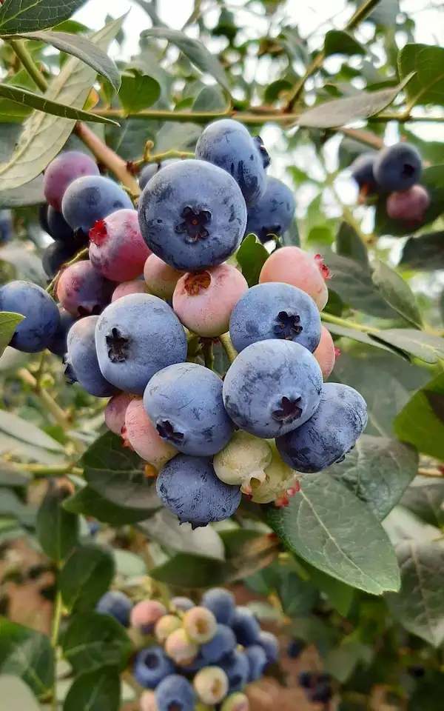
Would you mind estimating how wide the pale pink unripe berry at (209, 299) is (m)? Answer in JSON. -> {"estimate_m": 0.013}
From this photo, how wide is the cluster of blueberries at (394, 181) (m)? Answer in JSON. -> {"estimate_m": 0.027}
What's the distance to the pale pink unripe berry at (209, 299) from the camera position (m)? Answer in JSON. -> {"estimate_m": 0.126}
